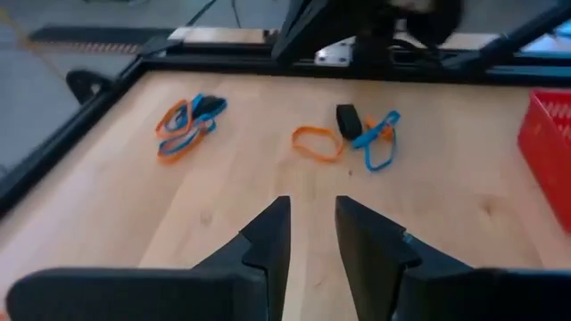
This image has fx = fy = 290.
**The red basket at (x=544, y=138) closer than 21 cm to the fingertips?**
Nope

